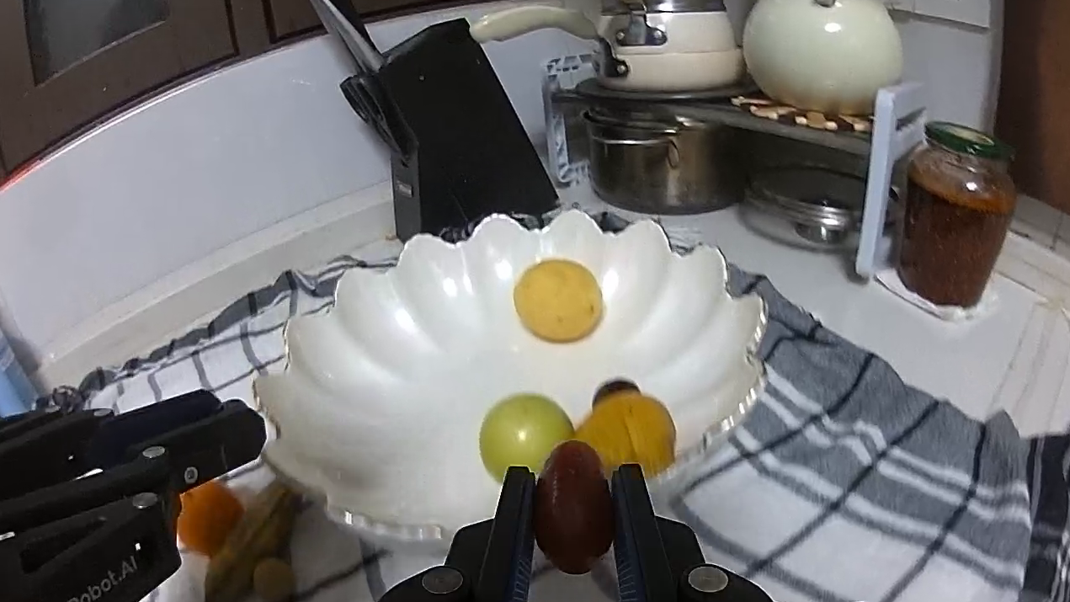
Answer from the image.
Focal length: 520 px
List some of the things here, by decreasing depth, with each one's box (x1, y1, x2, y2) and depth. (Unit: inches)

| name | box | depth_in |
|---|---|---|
| stainless steel pot | [583, 110, 746, 214] | 20.6 |
| black knife block | [344, 19, 558, 240] | 19.1 |
| yellow fruit | [514, 259, 603, 343] | 13.0 |
| white scalloped bowl | [255, 210, 765, 543] | 12.4 |
| glass jar | [898, 122, 1017, 307] | 12.0 |
| green apple | [479, 393, 574, 482] | 9.5 |
| yellow fruit | [574, 392, 676, 478] | 8.8 |

